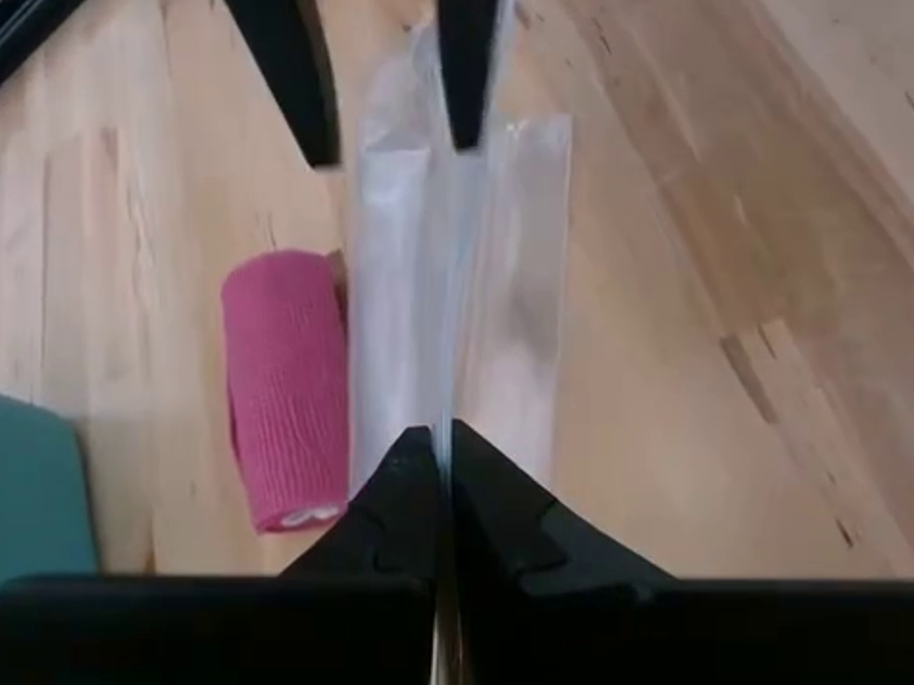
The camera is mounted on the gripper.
(1) If the teal bin at pixel (20, 512) were slid sideways to the farther side edge of the photo, which edge would it reach, right or left?
[a] right [b] left
Solution: [a] right
(2) Is the pink bandage roll more or less of a hazard to an arm working on the right side of the view than to one on the left?
[a] more [b] less
Solution: [b] less
